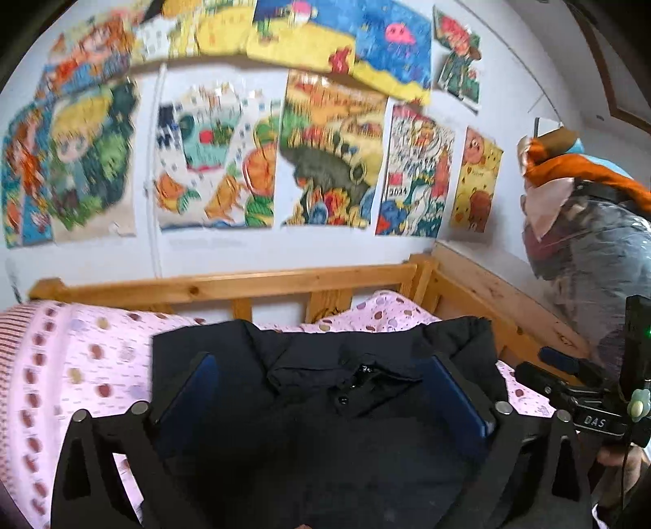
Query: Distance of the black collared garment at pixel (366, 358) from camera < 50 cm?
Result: Yes
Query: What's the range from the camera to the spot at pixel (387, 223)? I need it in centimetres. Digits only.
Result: 67.2
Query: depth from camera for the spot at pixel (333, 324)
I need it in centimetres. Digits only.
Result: 48.5
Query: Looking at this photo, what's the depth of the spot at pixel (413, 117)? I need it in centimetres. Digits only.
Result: 54.1
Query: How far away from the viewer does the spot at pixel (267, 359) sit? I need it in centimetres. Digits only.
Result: 29.9
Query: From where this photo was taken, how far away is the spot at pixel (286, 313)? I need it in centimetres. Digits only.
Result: 63.3
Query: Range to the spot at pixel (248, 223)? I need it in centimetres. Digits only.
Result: 53.1
